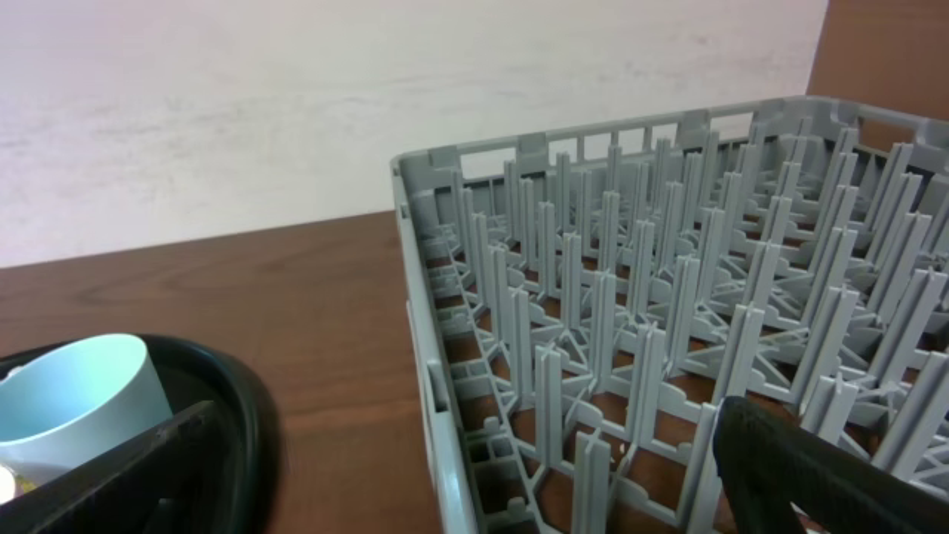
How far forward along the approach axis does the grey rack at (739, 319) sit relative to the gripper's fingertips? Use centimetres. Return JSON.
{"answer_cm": 13.6}
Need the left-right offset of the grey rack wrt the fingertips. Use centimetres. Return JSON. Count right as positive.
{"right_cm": 13.4}
